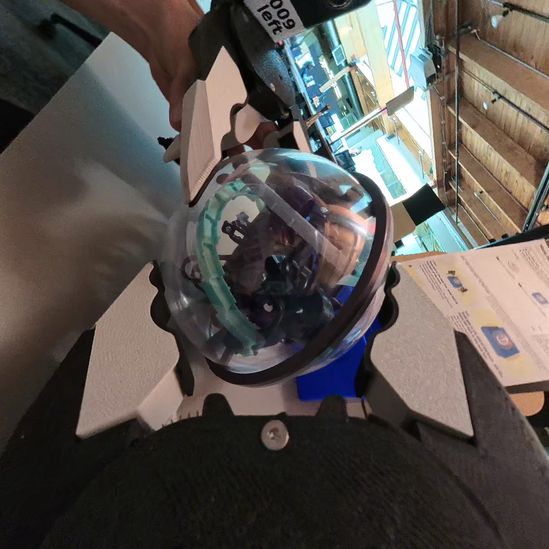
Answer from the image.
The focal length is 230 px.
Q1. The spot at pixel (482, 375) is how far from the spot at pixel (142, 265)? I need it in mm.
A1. 200 mm

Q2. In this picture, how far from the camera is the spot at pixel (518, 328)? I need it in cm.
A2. 44.5 cm

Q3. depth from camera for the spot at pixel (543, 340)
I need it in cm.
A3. 43.0 cm

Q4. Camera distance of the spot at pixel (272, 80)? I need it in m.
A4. 0.174 m

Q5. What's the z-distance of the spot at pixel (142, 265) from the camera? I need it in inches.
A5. 7.0 in

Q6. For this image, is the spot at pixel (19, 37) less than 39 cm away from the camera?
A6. nope

